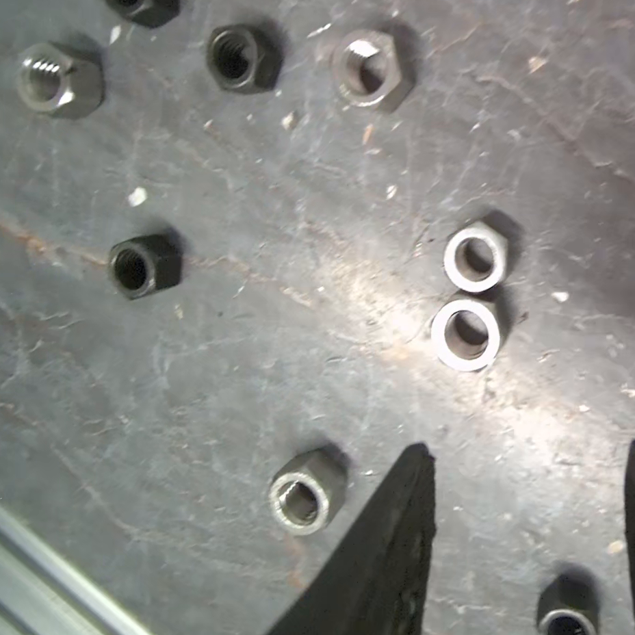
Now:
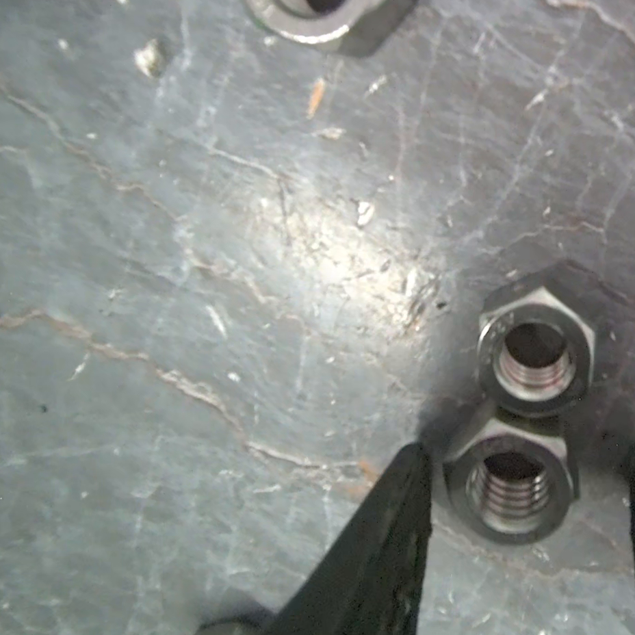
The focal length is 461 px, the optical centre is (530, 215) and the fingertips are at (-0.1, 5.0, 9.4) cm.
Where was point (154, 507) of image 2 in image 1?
[273, 374]
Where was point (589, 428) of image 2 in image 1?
[515, 311]
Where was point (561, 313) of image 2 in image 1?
[487, 232]
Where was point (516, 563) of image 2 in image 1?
[477, 404]
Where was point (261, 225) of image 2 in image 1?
[340, 201]
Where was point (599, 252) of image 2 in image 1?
[513, 206]
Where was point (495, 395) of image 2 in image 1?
[456, 282]
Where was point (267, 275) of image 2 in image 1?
[341, 229]
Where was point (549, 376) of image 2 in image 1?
[488, 275]
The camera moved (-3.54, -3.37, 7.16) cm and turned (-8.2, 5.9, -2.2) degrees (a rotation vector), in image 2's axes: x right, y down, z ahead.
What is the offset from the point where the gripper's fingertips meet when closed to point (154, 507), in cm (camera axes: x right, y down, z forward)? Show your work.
In image 1: (273, 374)
Lens distortion: small
Without the rotation = (273, 374) rotated by (8.2, -5.9, 2.2) degrees = (213, 300)
Disparity in y = 300 - 507 = -207 px
Pixels from centre = 300 - 215 = 85 px
Depth = (focal length · move down - pixels from centre · move ahead) / disparity = (461 · (-3.37) - 85 · 7.16) / (-207) = (-1553.57 - 608.6) / (-207) = -2162.17 / (-207) = 10.4 cm
Right of the camera ≈ -8.5 cm
Down from the camera ≈ 6.2 cm
From the fingertips = (right, down, depth) - fingertips = (-8.5, 6.2, 10.4) - (-0.1, 5.0, 9.4) = (-8.4, 1.2, 1.0) cm
Between the fingers? no
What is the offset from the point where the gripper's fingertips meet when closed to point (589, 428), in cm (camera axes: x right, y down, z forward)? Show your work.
In image 1: (515, 311)
Lens distortion: small
Without the rotation = (515, 311) rotated by (8.2, -5.9, 2.2) degrees = (465, 243)
Disparity in y = 243 - 428 = -185 px
Pixels from centre = 243 - 215 = 28 px
Depth = (focal length · move down - pixels from centre · move ahead) / disparity = (461 · (-3.37) - 28 · 7.16) / (-185) = (-1553.57 - 200.48) / (-185) = -1754.05 / (-185) = 9.5 cm
Right of the camera ≈ 1.2 cm
Down from the camera ≈ 4.1 cm
From the fingertips = (right, down, depth) - fingertips = (1.2, 4.1, 9.5) - (-0.1, 5.0, 9.4) = (1.3, -0.9, 0.1) cm
Between the fingers? yes
